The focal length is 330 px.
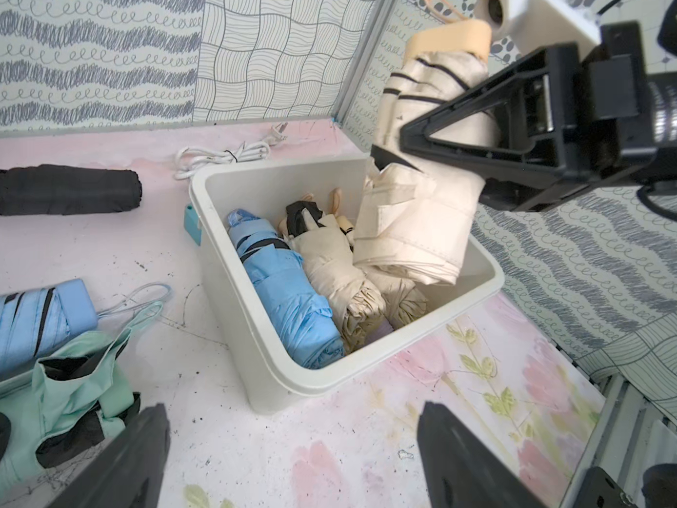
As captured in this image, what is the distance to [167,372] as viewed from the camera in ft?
1.017

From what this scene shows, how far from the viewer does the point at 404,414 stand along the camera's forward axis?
1.306 ft

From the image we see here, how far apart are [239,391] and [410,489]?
0.194 meters

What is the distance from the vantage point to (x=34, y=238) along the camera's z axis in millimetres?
325

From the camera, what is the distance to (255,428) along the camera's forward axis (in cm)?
31.7

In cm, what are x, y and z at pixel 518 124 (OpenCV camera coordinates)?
(9.6, -6.7, 19.2)

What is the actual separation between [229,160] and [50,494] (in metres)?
0.419

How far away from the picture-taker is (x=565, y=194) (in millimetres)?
202

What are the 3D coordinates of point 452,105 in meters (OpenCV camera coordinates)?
(0.065, -0.081, 0.199)

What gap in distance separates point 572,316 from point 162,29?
80.7cm

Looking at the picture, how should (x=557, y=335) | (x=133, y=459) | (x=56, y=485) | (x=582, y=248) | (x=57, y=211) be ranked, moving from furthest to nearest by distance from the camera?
1. (x=557, y=335)
2. (x=582, y=248)
3. (x=57, y=211)
4. (x=56, y=485)
5. (x=133, y=459)

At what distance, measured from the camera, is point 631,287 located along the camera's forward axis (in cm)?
56.9

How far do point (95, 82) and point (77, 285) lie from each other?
0.329 m

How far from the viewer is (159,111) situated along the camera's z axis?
540 millimetres

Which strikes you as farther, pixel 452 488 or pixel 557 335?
pixel 557 335

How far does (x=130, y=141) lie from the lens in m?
0.475

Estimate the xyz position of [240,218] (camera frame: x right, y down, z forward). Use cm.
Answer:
(-11.1, -3.7, 35.3)

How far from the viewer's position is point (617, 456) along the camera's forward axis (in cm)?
49.6

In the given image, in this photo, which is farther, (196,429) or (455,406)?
(455,406)

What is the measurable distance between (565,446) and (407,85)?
479 mm

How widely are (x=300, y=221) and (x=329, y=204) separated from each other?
8.3cm

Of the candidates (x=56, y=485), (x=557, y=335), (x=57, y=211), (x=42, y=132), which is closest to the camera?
(x=56, y=485)

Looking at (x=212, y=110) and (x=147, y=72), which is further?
(x=212, y=110)
